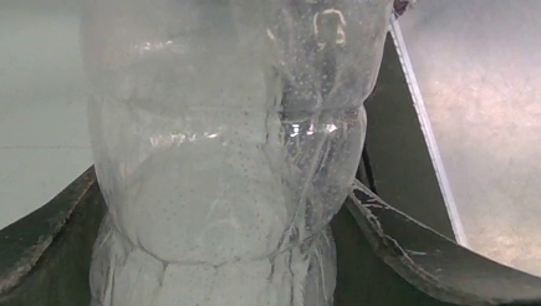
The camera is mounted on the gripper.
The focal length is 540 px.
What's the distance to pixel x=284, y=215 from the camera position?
3.6 inches
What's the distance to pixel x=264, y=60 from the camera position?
3.2 inches
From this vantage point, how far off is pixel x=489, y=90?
20.8 inches
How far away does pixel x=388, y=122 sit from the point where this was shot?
18.7 inches
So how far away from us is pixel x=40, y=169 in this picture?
14.9 inches
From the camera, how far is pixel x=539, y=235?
18.0 inches
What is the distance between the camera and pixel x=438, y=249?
3.5 inches
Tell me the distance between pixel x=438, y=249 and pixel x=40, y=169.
13.7 inches
